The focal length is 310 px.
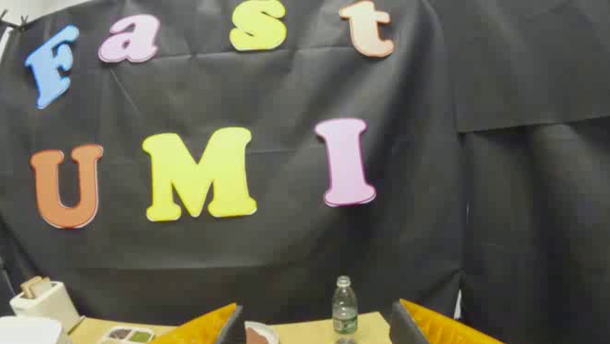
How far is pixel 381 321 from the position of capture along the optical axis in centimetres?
73.5

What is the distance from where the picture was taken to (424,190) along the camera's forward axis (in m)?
0.98

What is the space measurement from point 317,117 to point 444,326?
89.8 centimetres

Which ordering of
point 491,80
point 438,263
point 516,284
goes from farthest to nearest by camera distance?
point 438,263
point 491,80
point 516,284

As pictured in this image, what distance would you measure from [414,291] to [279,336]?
21.85 inches

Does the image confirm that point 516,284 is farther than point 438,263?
No

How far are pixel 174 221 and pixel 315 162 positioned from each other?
1.625ft

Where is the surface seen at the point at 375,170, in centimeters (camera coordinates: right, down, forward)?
(23.3, -0.7, 96.5)

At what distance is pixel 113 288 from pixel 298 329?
2.081 ft

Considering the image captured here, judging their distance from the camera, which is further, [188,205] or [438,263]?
[438,263]

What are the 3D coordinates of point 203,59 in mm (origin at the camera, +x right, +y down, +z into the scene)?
(-336, -428, 893)

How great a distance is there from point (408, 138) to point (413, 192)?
217 mm

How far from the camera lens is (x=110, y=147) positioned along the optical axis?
2.682 feet

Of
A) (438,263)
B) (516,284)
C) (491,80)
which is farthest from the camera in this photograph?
(438,263)

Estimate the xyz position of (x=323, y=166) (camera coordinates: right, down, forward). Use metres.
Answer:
(0.059, -0.019, 0.939)

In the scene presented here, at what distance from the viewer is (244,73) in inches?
36.34

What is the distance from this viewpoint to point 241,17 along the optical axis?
2.994 feet

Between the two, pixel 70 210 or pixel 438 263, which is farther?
pixel 438 263

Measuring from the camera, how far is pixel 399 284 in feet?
3.17

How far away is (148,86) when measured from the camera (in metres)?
0.85

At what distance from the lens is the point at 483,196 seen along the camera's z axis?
2.923 ft

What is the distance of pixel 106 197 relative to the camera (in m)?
0.81

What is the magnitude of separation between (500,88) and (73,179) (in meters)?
1.44
